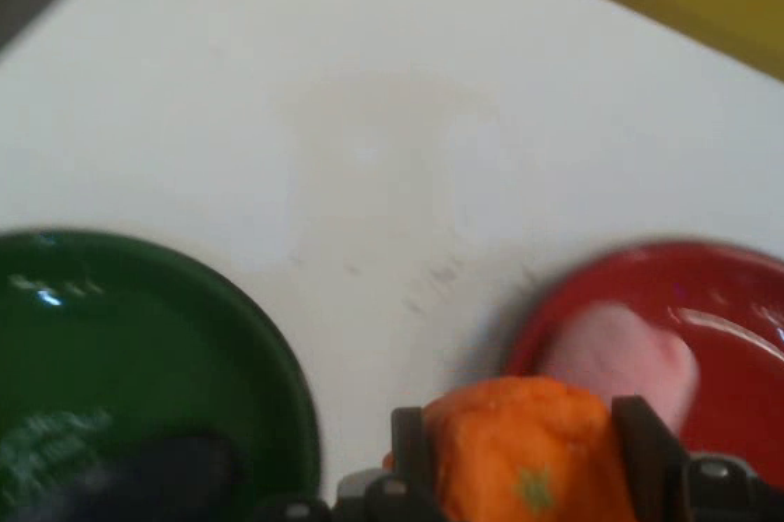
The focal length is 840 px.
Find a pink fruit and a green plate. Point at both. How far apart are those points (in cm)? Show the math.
Pink fruit: pixel (625, 360), depth ≈ 36.1 cm
Green plate: pixel (128, 333), depth ≈ 38.8 cm
Gap across the image ≈ 21.9 cm
Depth gap = 38.8 - 36.1 = 2.7 cm
Straight-line distance = √(gap across the image² + depth gap²) = √(21.9² + 2.7²) = 22.1 cm
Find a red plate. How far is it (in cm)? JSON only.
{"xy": [745, 284], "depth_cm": 44.2}
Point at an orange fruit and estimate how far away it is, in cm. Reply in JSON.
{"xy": [532, 494], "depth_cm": 16.1}
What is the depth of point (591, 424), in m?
0.17
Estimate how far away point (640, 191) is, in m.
0.49
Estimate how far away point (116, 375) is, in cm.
37.9
